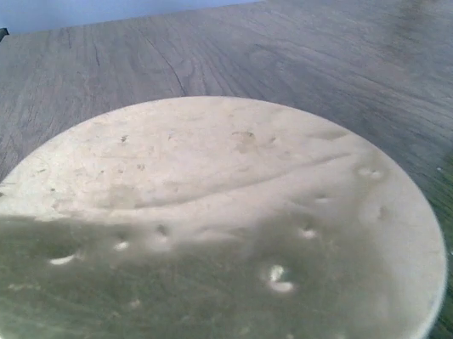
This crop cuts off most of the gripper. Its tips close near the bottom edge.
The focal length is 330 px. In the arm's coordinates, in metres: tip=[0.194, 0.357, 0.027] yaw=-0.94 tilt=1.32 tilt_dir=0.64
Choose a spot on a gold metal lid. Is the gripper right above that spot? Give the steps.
Gold metal lid: pixel (196, 252)
Spot straight below the gripper: (208, 323)
Gap right in the picture: about 0.000 m
Gap up in the picture: about -0.014 m, after correcting for the viewing angle (in raw pixels, the point is above the landing spot)
Picture right, in the arm's axes = (cos(yaw), sin(yaw)) = (cos(-0.94), sin(-0.94)) = (0.590, -0.808)
Picture up, in the arm's axes = (-sin(yaw), cos(yaw)) = (0.808, 0.590)
Move = gap right * picture right + gap up * picture up = 0.000 * (0.590, -0.808) + (-0.014) * (0.808, 0.590) = (-0.011, -0.008) m
Target = tip + move = (0.194, 0.357) + (-0.011, -0.008) = (0.183, 0.349) m
Distance to move = sqrt((-0.011)^2 + (-0.008)^2) = 0.014 m
Lined up (within 0.02 m)? 0.014 < 0.02, so yes
